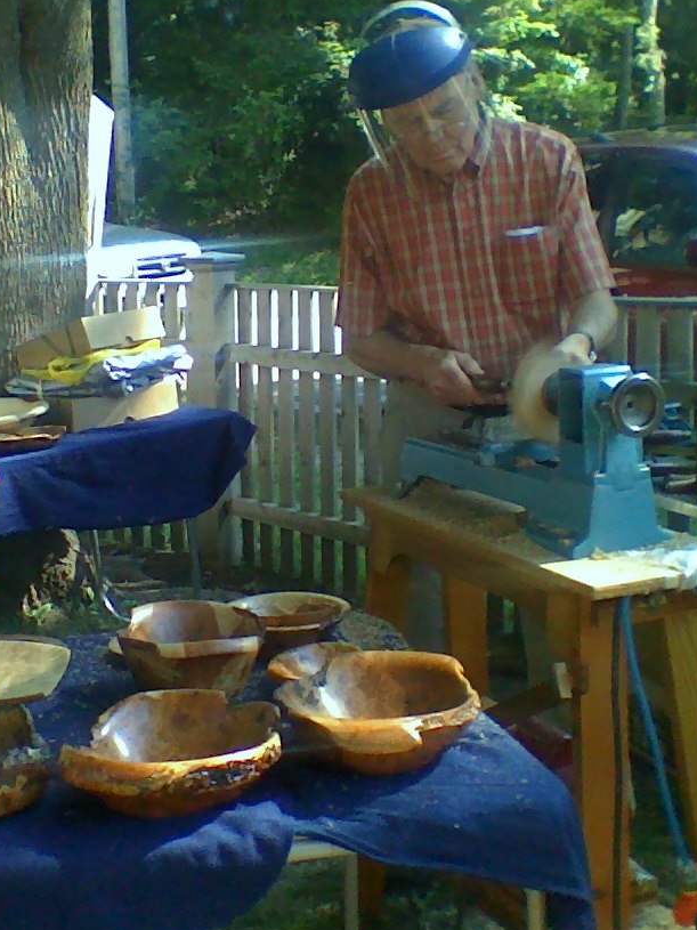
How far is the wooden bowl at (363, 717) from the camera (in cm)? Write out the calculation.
Edges: (273, 695), (481, 712)
Real size ≈ 29.0 cm
Size in the image = √((481 − 273)² + (712 − 695)²) = 209 px
Focal length ≈ 1330 px
Distance from the camera = focal length × real size / size in the image = 1330 × 29.0 / 209 = 184.5 cm
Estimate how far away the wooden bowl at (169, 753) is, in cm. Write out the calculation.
Edges: (57, 759), (281, 747)
Real size ≈ 28.5 cm
Size in the image = √((281 − 57)² + (759 − 747)²) = 224 px
Distance from the camera = focal length × real size / size in the image = 1330 × 28.5 / 224 = 169.2 cm
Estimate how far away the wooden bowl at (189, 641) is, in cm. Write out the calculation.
Edges: (114, 641), (259, 652)
Real size ≈ 21.0 cm
Size in the image = √((259 − 114)² + (652 − 641)²) = 145 px
Distance from the camera = focal length × real size / size in the image = 1330 × 21.0 / 145 = 192.6 cm
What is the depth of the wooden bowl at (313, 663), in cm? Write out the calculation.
Edges: (267, 673), (356, 646)
Real size ≈ 13.8 cm
Size in the image = √((356 − 267)² + (673 − 646)²) = 93 px
Distance from the camera = focal length × real size / size in the image = 1330 × 13.8 / 93 = 197.4 cm
